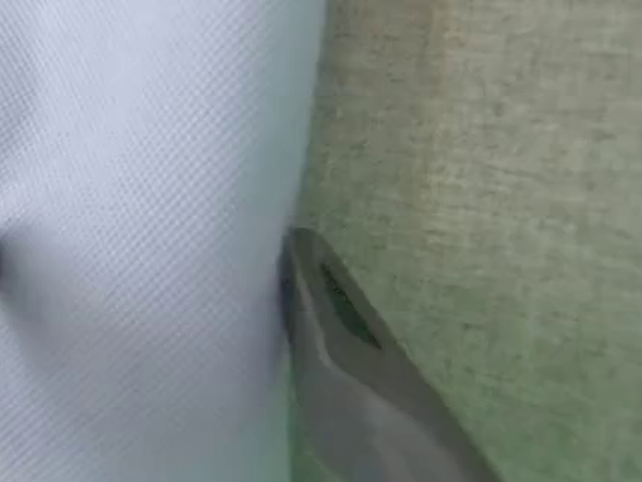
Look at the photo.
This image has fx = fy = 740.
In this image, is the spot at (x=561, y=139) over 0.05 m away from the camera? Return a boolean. true
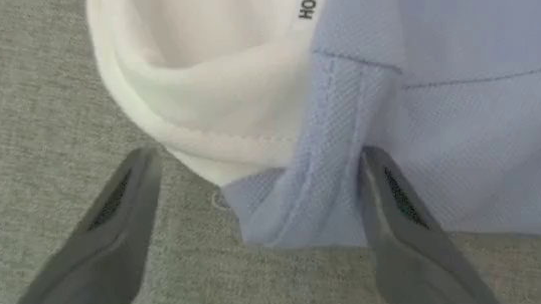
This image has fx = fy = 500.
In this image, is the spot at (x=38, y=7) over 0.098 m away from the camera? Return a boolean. true
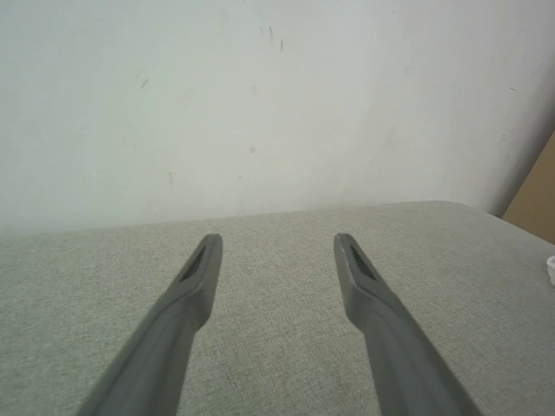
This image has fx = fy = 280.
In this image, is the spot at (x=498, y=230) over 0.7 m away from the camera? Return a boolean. false
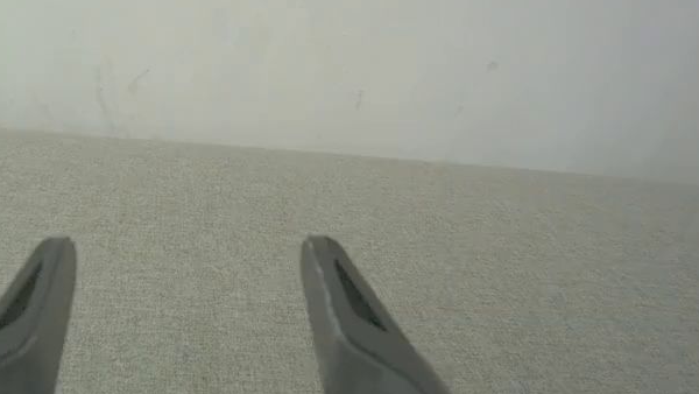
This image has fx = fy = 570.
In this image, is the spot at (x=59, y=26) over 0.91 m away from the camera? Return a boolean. false
